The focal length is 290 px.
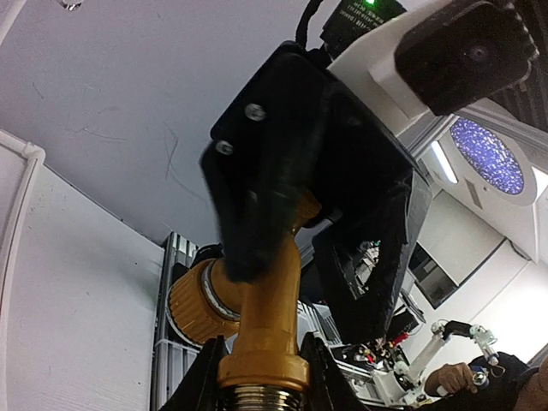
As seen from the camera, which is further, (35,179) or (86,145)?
(86,145)

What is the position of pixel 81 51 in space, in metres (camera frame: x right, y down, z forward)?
(-0.365, -0.292, 0.445)

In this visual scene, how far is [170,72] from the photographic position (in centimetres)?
50.9

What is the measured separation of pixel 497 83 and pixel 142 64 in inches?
22.28

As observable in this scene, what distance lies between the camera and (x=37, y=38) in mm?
401

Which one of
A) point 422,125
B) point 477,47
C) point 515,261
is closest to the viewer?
point 477,47

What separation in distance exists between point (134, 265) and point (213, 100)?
363 mm

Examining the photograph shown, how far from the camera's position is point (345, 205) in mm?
151

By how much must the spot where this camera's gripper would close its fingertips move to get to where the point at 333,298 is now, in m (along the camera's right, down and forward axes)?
(0.030, -0.007, 0.032)

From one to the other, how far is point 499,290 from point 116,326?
4973 millimetres

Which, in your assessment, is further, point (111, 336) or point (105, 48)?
point (105, 48)

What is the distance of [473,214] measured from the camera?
4213 mm

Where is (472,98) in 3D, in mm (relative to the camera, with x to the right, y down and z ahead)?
(87, -43, 97)

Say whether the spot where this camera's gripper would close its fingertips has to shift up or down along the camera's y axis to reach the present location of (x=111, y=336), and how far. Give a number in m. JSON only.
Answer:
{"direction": "down", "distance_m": 0.154}

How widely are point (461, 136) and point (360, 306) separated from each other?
10.960 ft

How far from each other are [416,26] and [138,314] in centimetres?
52.0

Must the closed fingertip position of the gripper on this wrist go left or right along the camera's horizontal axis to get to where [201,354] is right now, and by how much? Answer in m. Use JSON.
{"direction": "left", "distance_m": 0.020}

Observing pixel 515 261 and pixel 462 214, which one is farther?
pixel 462 214

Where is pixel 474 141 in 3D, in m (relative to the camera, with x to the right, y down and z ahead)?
(2.204, -0.619, 2.510)

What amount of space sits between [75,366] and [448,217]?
5.519m

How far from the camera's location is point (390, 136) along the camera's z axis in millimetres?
120

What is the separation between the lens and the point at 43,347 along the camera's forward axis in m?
0.263

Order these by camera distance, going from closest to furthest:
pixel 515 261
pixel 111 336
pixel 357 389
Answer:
pixel 111 336
pixel 357 389
pixel 515 261

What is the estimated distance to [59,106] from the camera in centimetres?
47.7

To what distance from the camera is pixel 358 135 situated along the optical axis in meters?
0.122

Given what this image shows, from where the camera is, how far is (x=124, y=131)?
1.766 ft

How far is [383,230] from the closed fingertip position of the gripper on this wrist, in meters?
0.072
